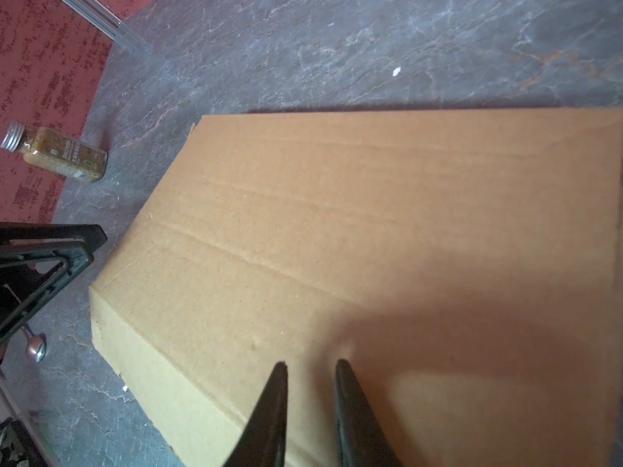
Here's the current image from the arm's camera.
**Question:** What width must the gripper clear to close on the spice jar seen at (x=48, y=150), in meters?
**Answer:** 0.055 meters

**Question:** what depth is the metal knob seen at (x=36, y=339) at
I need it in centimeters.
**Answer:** 41.7 centimeters

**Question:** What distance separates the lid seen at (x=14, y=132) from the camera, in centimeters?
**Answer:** 36.5 centimeters

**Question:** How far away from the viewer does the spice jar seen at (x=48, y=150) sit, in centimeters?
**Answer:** 39.0 centimeters

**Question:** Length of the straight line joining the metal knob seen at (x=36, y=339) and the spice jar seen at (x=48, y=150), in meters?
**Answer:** 0.281 meters

